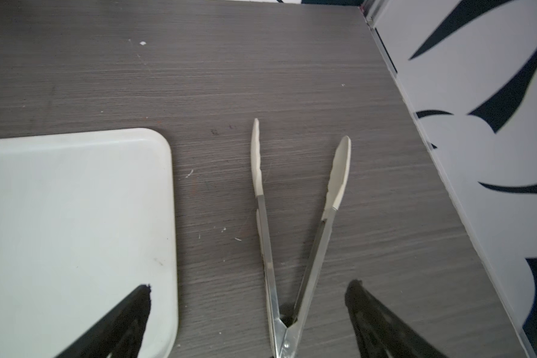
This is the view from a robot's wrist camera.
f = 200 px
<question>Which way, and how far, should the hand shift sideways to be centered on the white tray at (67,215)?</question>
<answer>Left 17.9 centimeters.</answer>
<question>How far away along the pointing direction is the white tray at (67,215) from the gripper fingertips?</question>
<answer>10.5 centimeters.</answer>
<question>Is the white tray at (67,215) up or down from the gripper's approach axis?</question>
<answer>Down.</answer>
